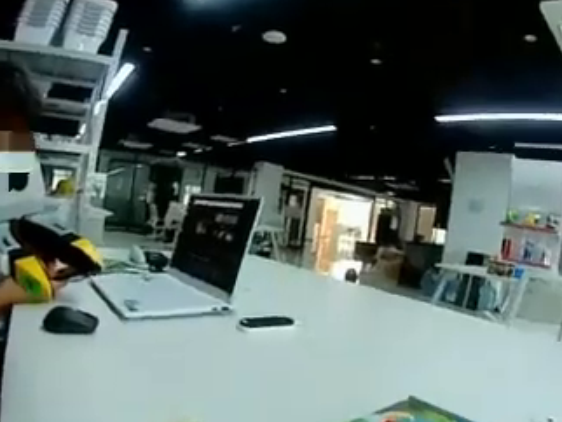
Prompt: How much farther off is the spot at pixel (x=486, y=250) than the open laptop at pixel (x=178, y=271)? Reply in plain English.
Response: From the camera, the spot at pixel (x=486, y=250) is more distant than the open laptop at pixel (x=178, y=271) by 3.69 metres.

Prompt: Camera-to-phone at pixel (x=266, y=323) range? Reply in plain English.
Response: The photo places the phone at pixel (x=266, y=323) at a depth of 0.70 metres.

Prompt: Need depth of the mouse at pixel (x=68, y=319) from the camera. Reply in plain English.
Response: Measured from the camera, the mouse at pixel (x=68, y=319) is 0.51 metres away.

Prompt: In the actual world, the open laptop at pixel (x=178, y=271) is how far from the phone at pixel (x=266, y=323)? Reply in plain English.
Response: The direct distance between the open laptop at pixel (x=178, y=271) and the phone at pixel (x=266, y=323) works out to 0.39 metres.

Prompt: what is distance of the spot at pixel (x=475, y=389) to the camera
Reply in plain English.
Response: The range from the camera to the spot at pixel (x=475, y=389) is 0.48 metres.

Prompt: I'm wondering how far the spot at pixel (x=486, y=250) is from the mouse at pixel (x=68, y=319). Reply in plain English.
Response: A string stretched from the mouse at pixel (x=68, y=319) to the spot at pixel (x=486, y=250) would measure 5.30 metres.

Prompt: What's the camera's distance to the spot at pixel (x=383, y=232)? Reply in plain English.
Response: The spot at pixel (x=383, y=232) has a depth from the camera of 5.40 metres.

